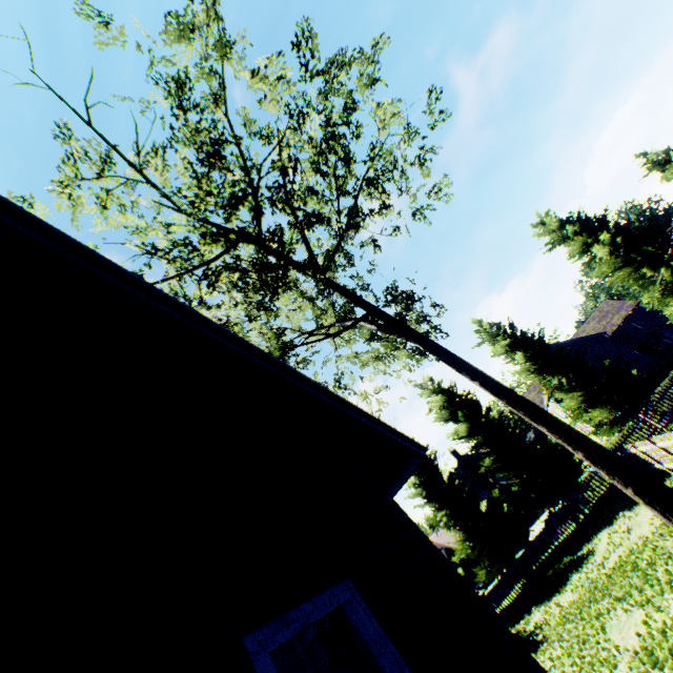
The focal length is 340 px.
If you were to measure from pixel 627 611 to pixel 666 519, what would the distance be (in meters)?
2.48

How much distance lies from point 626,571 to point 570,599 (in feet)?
11.6

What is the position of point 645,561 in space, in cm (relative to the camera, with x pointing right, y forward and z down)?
(817, 891, 594)

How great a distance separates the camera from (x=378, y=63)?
1431 centimetres

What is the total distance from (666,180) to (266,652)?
35.4 m

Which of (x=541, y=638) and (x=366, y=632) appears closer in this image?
(x=366, y=632)

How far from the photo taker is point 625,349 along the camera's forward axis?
40344mm

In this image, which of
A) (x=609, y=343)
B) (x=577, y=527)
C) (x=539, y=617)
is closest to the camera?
(x=539, y=617)

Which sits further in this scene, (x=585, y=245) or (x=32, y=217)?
(x=585, y=245)

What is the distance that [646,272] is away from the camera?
21.8 meters

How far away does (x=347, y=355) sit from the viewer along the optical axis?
20641mm

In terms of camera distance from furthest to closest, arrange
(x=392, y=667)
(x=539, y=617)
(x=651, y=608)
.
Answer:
(x=539, y=617)
(x=651, y=608)
(x=392, y=667)

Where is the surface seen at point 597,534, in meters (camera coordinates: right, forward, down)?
(11.16, 14.37, 8.46)

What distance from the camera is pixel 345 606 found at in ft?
7.32

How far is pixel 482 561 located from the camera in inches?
771

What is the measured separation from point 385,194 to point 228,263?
724 cm

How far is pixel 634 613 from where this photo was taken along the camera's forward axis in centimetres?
750

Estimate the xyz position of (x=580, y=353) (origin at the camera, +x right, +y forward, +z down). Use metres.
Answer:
(30.79, 42.38, 2.18)

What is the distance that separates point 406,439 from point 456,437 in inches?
781

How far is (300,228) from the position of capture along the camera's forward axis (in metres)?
13.4

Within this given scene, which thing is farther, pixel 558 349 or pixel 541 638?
pixel 558 349

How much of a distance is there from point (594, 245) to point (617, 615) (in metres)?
22.9

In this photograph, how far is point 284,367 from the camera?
3.70 metres
